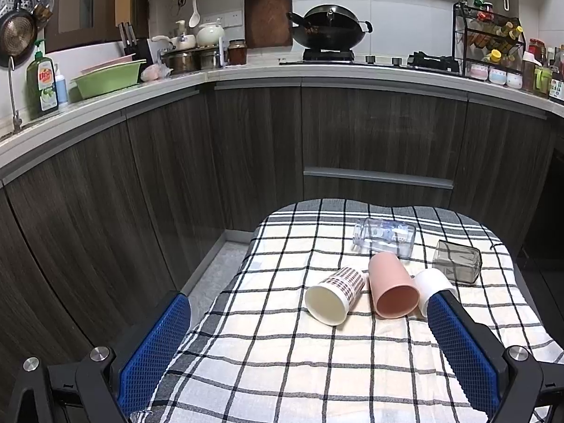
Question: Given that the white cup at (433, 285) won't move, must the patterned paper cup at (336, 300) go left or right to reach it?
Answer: Right

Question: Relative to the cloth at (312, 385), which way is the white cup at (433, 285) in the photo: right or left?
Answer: Right

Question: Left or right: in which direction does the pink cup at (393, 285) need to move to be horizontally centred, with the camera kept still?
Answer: Left

